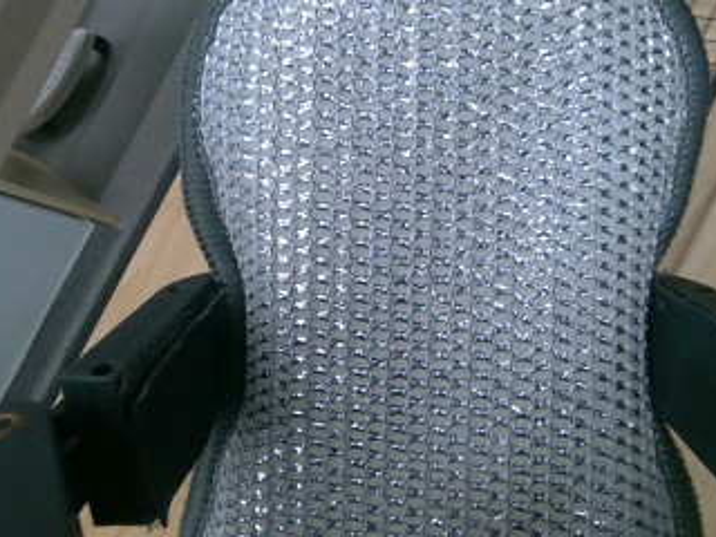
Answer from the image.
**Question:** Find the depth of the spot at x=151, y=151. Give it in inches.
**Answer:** 53.6 in

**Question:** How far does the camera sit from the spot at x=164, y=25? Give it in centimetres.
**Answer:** 146.1 cm

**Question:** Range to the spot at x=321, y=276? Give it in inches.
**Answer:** 3.2 in

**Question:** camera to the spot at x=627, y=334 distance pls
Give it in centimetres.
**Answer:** 8.0 cm

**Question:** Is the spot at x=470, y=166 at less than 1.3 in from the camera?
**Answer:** Nope

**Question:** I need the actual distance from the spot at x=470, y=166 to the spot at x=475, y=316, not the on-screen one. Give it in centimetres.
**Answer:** 2.5 cm

